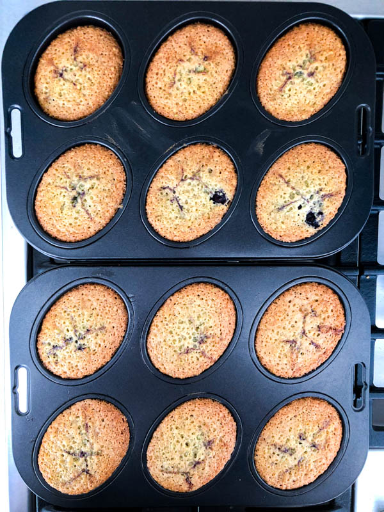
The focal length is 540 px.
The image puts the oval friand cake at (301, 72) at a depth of 40 centimetres.
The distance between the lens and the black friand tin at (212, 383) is 41 centimetres.
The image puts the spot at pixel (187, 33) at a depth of 40 centimetres.
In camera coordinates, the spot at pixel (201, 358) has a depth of 41 centimetres.
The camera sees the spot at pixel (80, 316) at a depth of 40 centimetres.
